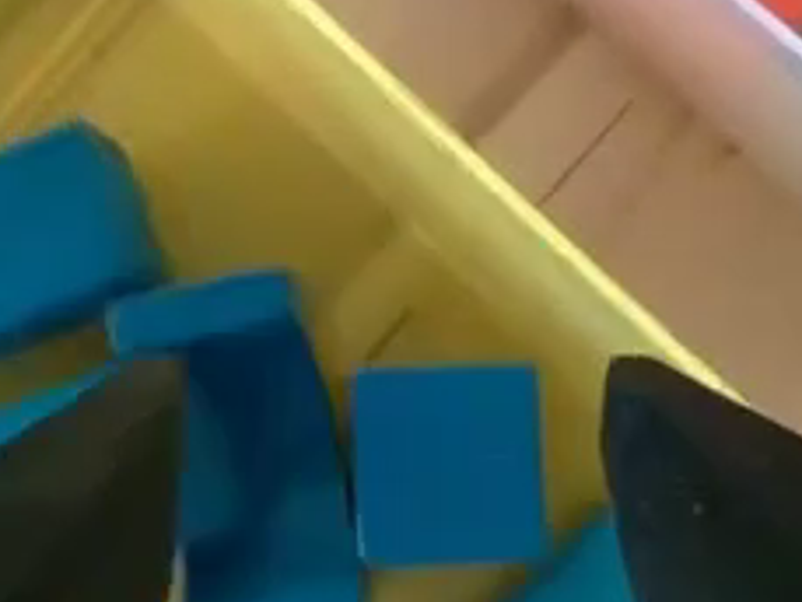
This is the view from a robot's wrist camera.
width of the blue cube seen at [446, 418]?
~2.8 cm
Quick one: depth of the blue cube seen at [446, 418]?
~17.7 cm
